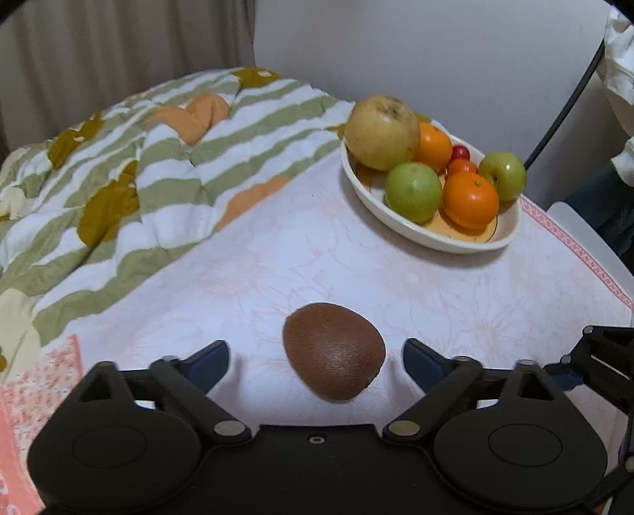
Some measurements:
How far do you reckon the point at (462, 274) is from the striped flowered quilt at (158, 158)? Measure in cm. Digits only.
56.3
what's the real distance the white bowl at (412, 229) to the brown kiwi at (334, 350)
Measure in cm. Digits only.
11.4
In this image, which is closer: the brown kiwi at (334, 350) or the point at (275, 129)?
brown kiwi at (334, 350)
What depth does the camera see the white bowl at (412, 229) at? Measure in cm. Digits only.
21.3
How far away does the point at (462, 274) sit from the point where this was shot? Measure in cm. Digits only.
23.5
Distance of the point at (299, 477) from the lens? Measure in cm. Digits only.
4.5
